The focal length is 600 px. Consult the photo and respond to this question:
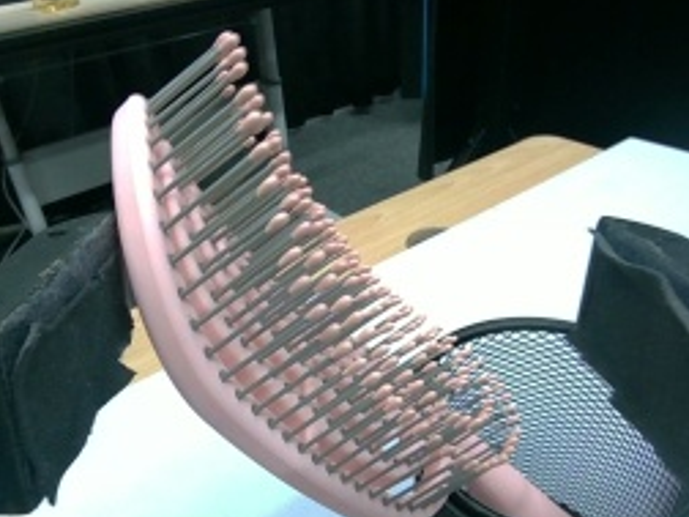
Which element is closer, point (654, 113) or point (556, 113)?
point (654, 113)

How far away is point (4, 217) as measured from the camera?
1.645 metres

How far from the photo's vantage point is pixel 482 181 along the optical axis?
568mm

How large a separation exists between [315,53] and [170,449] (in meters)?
2.087

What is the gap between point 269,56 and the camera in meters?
1.613

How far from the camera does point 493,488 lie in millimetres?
179

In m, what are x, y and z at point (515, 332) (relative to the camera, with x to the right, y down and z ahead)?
(0.060, 0.026, 0.211)

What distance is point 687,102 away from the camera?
1184 mm

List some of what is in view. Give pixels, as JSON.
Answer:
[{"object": "pink plastic hairbrush", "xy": [282, 315]}]

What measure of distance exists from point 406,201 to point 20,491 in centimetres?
49.3

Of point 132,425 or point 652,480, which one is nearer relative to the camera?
point 652,480

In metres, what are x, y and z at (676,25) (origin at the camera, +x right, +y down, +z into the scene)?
(0.626, -0.439, 1.160)

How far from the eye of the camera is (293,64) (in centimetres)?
217.6

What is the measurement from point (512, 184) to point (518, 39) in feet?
3.137

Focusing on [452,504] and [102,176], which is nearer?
[452,504]

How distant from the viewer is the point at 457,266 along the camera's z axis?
1.373 feet

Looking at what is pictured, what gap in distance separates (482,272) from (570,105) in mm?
1123

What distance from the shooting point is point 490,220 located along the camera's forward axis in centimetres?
46.7
